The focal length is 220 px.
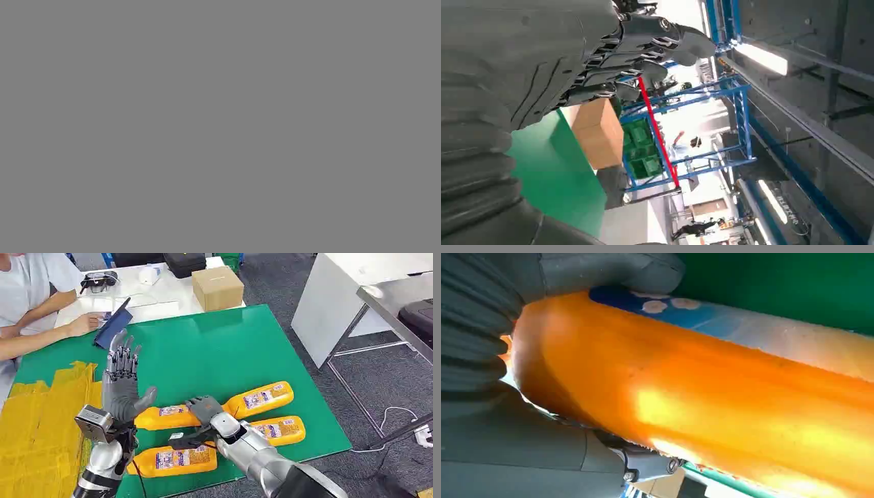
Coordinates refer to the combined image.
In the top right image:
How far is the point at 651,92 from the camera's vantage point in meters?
3.50

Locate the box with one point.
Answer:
(596, 132)

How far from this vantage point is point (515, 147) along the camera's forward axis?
19.79 inches
